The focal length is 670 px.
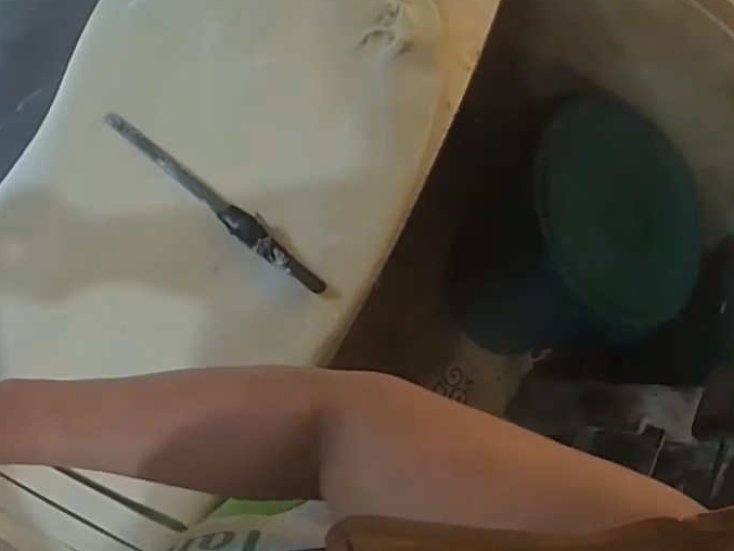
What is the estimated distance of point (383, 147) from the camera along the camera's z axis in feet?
2.564

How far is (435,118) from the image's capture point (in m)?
0.825

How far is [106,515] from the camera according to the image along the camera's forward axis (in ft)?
1.851

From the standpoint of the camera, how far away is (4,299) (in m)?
0.583

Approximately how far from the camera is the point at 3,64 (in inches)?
26.73

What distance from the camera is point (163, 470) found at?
1.224 ft

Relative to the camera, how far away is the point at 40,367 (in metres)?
0.573

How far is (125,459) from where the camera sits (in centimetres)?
36.8

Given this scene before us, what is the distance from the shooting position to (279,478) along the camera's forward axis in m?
0.387
